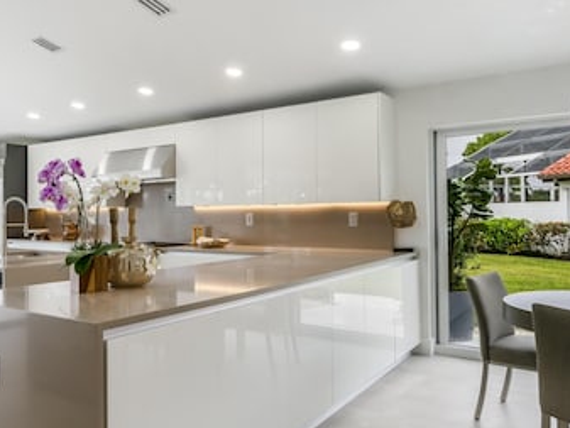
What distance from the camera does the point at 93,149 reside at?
608 centimetres

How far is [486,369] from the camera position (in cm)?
314

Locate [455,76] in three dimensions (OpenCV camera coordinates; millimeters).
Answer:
(1369, -1121, 4258)

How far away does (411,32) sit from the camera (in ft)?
11.6

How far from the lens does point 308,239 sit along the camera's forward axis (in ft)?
16.3

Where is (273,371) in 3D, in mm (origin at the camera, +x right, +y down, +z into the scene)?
(-67, 737, 2373)

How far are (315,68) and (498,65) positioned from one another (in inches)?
54.4

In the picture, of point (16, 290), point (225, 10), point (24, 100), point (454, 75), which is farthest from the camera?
point (24, 100)

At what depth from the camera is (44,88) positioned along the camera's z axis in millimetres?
5050

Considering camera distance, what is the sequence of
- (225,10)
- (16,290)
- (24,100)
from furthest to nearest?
(24,100) > (225,10) > (16,290)

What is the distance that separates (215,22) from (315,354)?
235cm

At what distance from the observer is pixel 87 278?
2031mm

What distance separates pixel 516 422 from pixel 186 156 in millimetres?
3705

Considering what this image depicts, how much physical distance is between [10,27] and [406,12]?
305 centimetres

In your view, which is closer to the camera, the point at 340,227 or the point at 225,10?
the point at 225,10

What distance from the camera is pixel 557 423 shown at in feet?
9.21

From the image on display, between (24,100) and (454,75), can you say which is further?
(24,100)

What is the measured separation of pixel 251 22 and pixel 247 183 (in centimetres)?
171

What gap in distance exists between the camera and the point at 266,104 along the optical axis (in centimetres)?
504

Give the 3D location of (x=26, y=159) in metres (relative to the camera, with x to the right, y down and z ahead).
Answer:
(-3.72, -0.78, 6.87)

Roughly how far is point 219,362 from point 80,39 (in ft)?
10.3

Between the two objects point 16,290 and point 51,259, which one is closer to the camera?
point 16,290

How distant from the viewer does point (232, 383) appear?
208cm
